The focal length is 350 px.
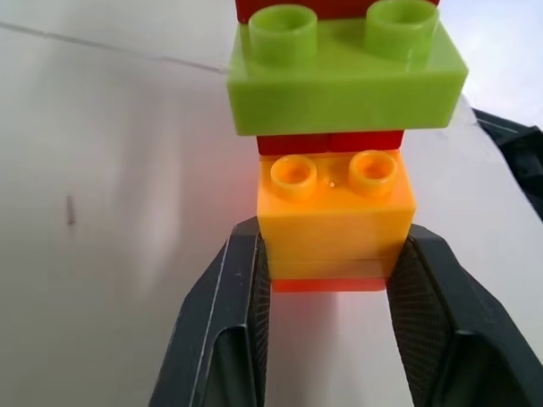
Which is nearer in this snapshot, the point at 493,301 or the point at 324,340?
the point at 493,301

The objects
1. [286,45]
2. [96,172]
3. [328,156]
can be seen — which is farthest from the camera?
[96,172]

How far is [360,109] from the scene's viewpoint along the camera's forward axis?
6.7 cm

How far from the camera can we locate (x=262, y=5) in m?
0.071

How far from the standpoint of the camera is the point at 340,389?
0.091m

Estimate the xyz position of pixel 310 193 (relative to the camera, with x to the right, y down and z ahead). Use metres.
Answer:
(0.008, -0.002, 0.076)

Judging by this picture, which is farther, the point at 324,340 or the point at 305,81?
the point at 324,340

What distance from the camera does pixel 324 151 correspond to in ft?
0.269

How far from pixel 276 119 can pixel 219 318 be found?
0.038 m

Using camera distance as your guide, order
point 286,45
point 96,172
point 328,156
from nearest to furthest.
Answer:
point 286,45 < point 328,156 < point 96,172

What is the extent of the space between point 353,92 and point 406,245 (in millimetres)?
36

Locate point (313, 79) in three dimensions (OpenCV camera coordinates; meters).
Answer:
(0.007, -0.022, 0.063)

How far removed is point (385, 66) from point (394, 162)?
0.066ft

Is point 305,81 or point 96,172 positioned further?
point 96,172

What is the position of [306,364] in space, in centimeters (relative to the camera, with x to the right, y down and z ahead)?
(0.9, 4.2, 9.2)

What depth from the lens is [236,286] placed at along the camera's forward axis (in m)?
0.066

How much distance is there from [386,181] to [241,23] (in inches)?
1.75

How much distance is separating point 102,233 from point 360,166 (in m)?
0.077

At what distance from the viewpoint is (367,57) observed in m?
0.065

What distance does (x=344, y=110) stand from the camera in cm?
6.7

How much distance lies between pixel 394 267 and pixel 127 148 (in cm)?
9.8

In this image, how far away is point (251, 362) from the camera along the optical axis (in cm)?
6.4

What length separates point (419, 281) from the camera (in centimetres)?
7.0
